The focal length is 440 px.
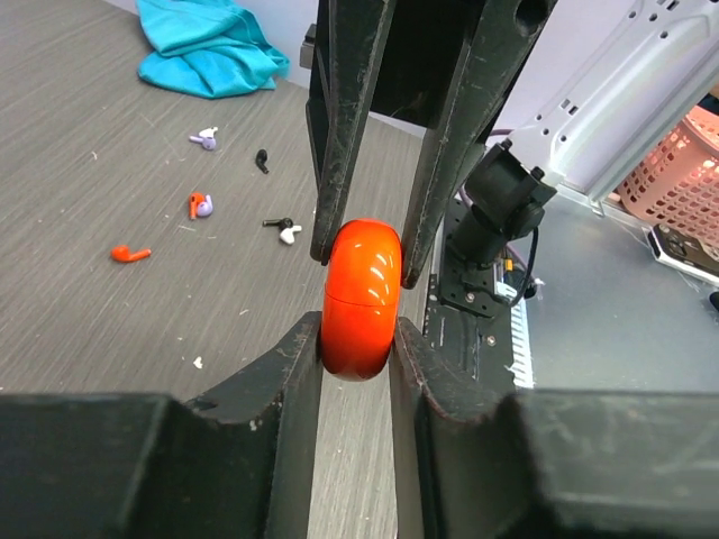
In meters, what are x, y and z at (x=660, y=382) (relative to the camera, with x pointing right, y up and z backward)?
(0.371, -0.137, -0.538)

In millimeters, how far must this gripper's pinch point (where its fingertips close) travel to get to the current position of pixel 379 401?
266

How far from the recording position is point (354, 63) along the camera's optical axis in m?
0.118

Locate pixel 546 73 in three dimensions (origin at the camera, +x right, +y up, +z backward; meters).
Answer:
(0.292, 0.309, -0.682)

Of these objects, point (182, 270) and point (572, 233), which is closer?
point (182, 270)

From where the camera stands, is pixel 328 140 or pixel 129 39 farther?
pixel 129 39

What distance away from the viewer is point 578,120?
0.415m

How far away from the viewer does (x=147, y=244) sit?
0.418 meters

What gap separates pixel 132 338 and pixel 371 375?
0.299m

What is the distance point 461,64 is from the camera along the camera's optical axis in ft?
0.385

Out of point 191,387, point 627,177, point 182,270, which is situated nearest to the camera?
point 191,387

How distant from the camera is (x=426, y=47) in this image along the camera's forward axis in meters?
0.152

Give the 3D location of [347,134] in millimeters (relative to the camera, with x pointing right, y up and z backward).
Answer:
(-3, 38, -121)

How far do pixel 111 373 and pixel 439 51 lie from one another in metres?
0.321

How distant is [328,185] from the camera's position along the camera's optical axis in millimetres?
123

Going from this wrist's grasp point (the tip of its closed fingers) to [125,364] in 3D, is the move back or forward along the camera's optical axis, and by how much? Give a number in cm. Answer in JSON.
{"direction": "forward", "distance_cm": 19.1}

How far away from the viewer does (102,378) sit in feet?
1.076

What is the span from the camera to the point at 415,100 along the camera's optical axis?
0.169m

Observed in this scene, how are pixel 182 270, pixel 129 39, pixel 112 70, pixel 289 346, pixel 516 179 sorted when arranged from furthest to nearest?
pixel 129 39
pixel 112 70
pixel 516 179
pixel 182 270
pixel 289 346

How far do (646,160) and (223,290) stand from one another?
2.527 feet

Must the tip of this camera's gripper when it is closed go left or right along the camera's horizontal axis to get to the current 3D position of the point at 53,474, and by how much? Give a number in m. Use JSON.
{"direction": "left", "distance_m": 0.019}

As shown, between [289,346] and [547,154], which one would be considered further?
[547,154]

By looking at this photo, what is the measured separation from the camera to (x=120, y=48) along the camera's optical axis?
1.999ft

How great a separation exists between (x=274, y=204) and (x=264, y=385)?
447mm

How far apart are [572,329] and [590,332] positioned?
0.091 ft

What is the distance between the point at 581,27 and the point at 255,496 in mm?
764

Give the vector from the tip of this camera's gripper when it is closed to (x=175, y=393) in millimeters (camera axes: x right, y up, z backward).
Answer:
(-140, -78, -190)
